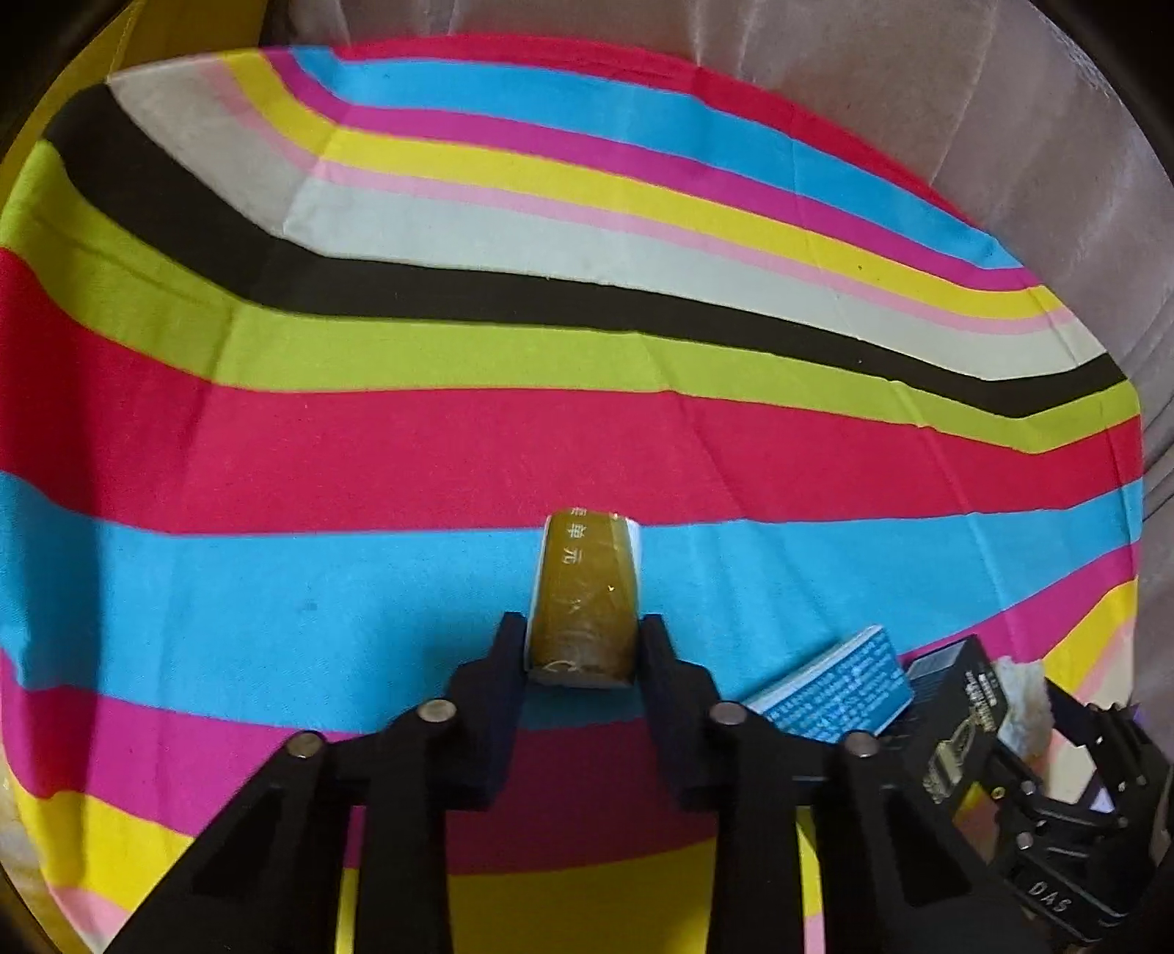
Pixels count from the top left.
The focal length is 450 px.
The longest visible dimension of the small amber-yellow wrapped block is 0.047m.
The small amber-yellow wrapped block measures 0.027m across.
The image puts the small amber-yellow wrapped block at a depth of 0.113m.
